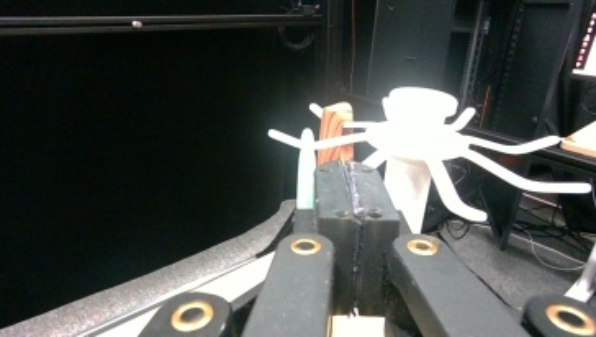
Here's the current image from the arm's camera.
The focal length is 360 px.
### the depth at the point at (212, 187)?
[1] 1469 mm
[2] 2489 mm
[1] 1469 mm

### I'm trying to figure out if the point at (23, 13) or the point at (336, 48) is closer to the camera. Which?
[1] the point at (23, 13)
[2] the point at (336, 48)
[1] the point at (23, 13)

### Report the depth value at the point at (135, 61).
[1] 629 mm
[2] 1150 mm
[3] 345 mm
[2] 1150 mm

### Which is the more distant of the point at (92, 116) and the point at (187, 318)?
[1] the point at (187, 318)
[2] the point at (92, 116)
[2] the point at (92, 116)

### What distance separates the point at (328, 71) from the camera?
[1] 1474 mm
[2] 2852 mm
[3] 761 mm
[1] 1474 mm

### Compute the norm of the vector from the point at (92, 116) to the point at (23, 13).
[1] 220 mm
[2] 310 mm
[2] 310 mm

